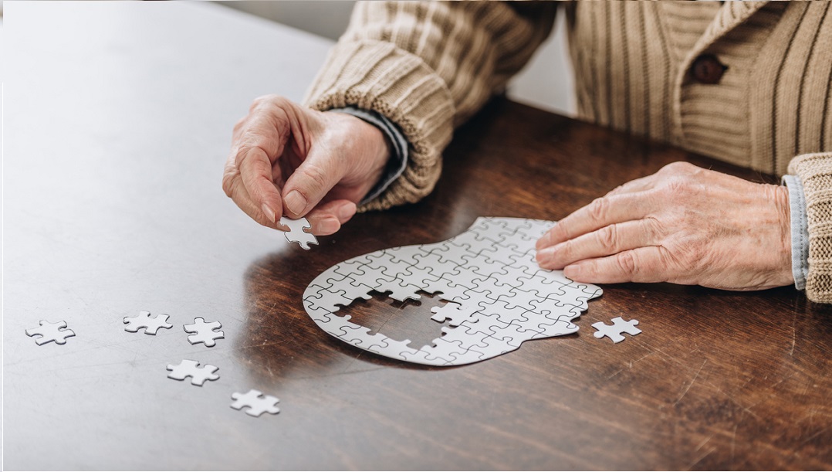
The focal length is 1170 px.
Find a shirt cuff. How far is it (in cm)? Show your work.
Location: (798, 231)
Edge pixels: (795, 175), (802, 289)
Size in the image = sqrt((802 - 795)**2 + (289 - 175)**2) = 114 px
Physical size ~ 7.3 cm
Depth = focal length * physical size / size in the image = 1170 * 7.3 / 114 = 74.9 cm
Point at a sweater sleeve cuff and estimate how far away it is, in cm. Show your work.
Location: (394, 102)
Edge pixels: (347, 42), (438, 178)
Size in the image = sqrt((438 - 347)**2 + (178 - 42)**2) = 164 px
Physical size ~ 12.4 cm
Depth = focal length * physical size / size in the image = 1170 * 12.4 / 164 = 88.5 cm
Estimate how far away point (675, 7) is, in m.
0.943
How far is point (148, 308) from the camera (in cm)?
73.2
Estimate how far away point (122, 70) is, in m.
1.061
